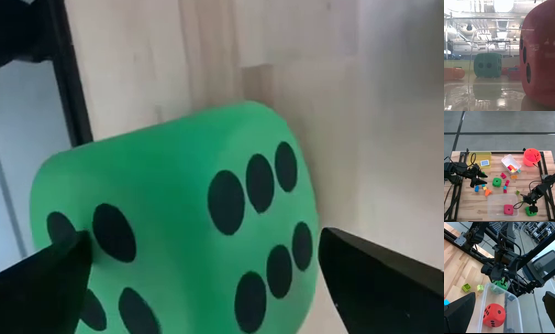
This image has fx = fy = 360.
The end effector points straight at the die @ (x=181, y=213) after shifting 1.0 centimetres left and 1.8 centimetres up.
